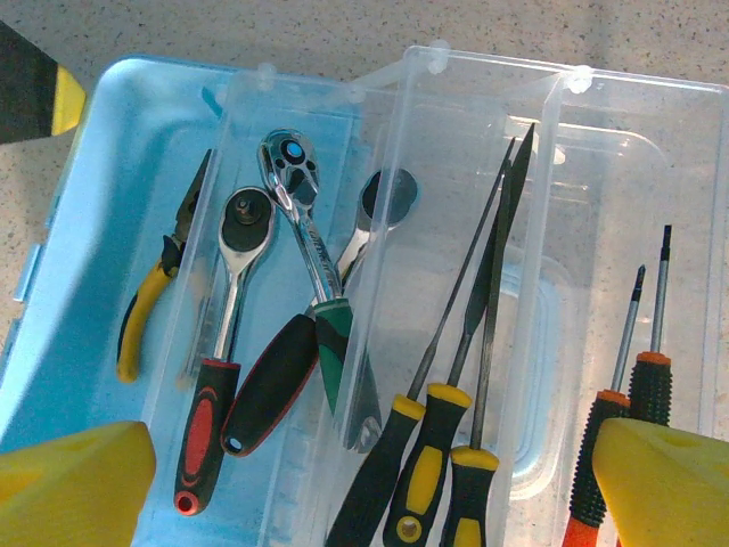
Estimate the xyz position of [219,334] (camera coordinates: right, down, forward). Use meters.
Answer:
(-0.068, 0.026, 0.207)

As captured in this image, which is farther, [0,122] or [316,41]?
[316,41]

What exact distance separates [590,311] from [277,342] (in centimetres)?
19.7

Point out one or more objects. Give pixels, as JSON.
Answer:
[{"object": "clear insert", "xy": [245, 127]}]

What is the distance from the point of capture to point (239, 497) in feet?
0.880

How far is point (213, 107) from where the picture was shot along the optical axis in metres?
0.274

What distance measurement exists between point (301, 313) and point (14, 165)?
0.913 ft

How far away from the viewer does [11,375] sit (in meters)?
0.225

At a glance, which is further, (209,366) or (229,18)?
(229,18)

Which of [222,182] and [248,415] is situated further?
[222,182]

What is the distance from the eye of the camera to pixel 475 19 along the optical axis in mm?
322

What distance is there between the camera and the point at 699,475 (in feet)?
0.216

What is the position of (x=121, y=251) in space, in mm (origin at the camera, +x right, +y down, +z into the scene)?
(-162, -18, 292)

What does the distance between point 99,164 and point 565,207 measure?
290 mm

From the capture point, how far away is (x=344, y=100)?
0.225 m

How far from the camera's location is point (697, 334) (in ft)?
0.893

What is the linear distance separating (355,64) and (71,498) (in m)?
0.318

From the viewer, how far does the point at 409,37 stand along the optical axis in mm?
323
